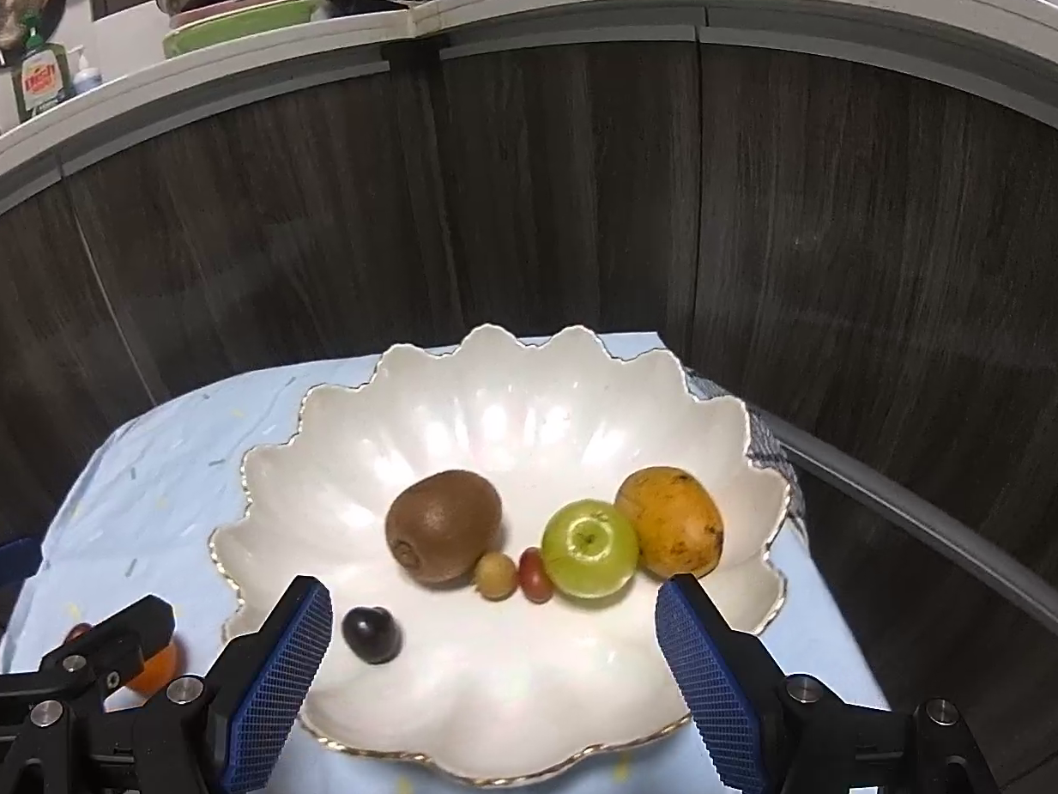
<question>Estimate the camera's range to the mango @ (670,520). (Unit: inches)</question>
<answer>Estimated at 9.6 in.</answer>
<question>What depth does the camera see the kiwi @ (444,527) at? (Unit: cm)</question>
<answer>25.4 cm.</answer>
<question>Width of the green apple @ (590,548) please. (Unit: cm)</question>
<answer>Roughly 4.6 cm.</answer>
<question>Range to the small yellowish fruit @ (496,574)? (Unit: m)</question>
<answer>Somewhere near 0.259 m.</answer>
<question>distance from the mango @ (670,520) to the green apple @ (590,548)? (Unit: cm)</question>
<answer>They're about 4.2 cm apart.</answer>
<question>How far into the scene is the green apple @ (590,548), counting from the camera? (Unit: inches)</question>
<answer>It's 9.4 in away.</answer>
